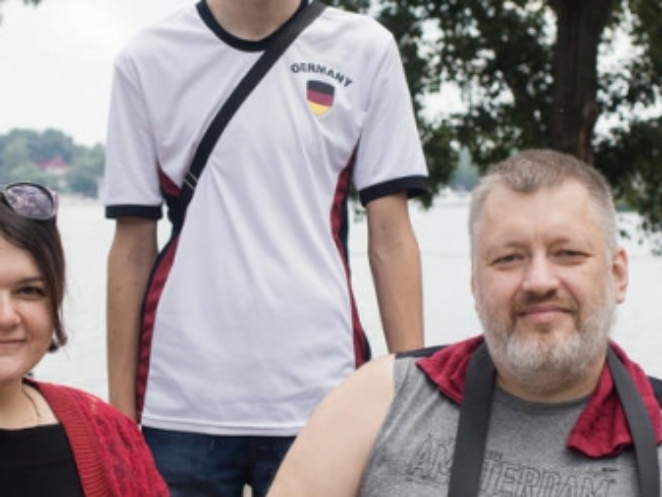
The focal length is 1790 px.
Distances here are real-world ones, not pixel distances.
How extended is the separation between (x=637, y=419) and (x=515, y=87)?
13.9 meters

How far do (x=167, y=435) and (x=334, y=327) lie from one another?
0.38 meters

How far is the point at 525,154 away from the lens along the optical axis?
301cm

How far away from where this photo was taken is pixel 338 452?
2910mm

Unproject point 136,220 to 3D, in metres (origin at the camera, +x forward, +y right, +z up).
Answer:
(3.44, -0.37, 0.05)

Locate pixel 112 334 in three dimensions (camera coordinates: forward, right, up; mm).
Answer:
(3450, -421, -167)

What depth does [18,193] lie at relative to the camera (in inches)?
114

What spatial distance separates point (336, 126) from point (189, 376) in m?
0.54

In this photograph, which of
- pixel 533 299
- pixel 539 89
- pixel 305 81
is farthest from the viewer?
pixel 539 89

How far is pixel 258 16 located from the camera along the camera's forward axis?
11.0 ft

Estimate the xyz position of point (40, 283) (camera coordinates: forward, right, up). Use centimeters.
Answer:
(286, -47, -6)

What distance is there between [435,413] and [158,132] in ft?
2.78

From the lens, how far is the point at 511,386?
2929 millimetres

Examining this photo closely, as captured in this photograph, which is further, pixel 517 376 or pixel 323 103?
pixel 323 103

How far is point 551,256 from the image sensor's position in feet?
9.40

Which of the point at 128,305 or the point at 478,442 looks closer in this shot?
the point at 478,442

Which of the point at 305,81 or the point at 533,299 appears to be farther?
the point at 305,81

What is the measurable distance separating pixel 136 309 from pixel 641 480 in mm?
1102

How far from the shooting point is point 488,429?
9.45 ft

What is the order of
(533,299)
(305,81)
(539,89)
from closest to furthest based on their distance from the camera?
1. (533,299)
2. (305,81)
3. (539,89)

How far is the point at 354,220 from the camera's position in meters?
19.2

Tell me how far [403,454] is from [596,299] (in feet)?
1.29

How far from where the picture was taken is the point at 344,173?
11.4ft
